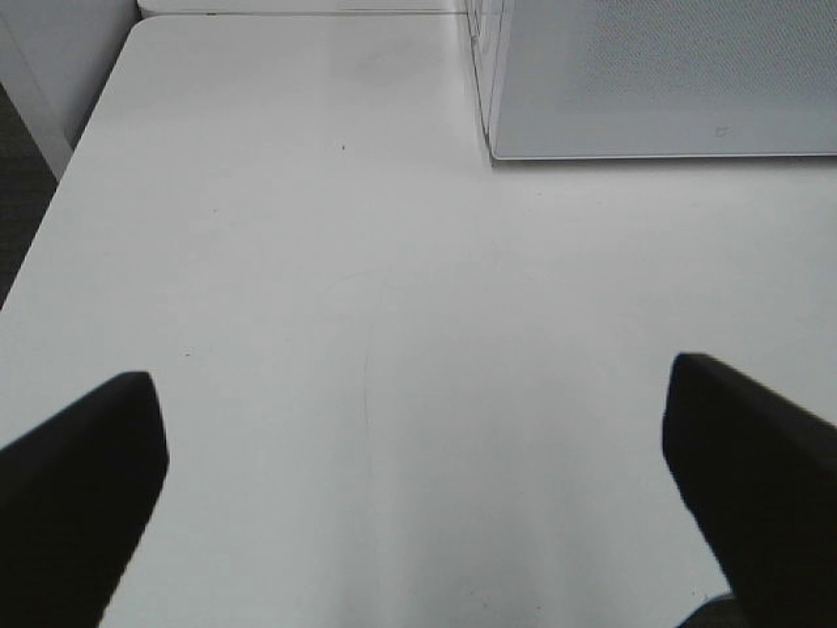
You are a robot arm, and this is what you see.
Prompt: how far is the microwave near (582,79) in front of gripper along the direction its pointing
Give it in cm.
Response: 38.8

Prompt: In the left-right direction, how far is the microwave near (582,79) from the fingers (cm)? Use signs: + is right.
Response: 12.6

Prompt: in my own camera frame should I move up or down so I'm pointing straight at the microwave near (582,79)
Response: up

